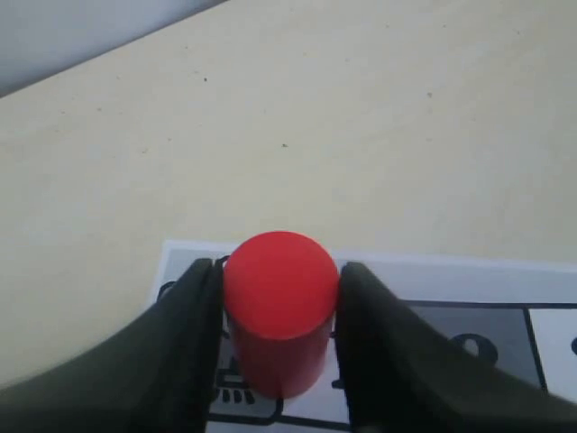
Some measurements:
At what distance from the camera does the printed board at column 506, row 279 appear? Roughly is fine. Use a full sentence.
The range from the camera to the printed board at column 506, row 279 is 181 mm.
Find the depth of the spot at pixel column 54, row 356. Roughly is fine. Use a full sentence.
The camera is separated from the spot at pixel column 54, row 356 by 166 mm.
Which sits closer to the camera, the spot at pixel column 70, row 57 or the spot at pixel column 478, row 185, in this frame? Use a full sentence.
Between the spot at pixel column 70, row 57 and the spot at pixel column 478, row 185, the one that comes first in depth is the spot at pixel column 478, row 185.
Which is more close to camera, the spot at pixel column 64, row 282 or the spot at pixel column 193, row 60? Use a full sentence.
Of the spot at pixel column 64, row 282 and the spot at pixel column 193, row 60, nearest the camera position is the spot at pixel column 64, row 282.
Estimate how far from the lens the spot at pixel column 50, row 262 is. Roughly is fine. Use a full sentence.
From where the picture was taken, the spot at pixel column 50, row 262 is about 191 mm away.
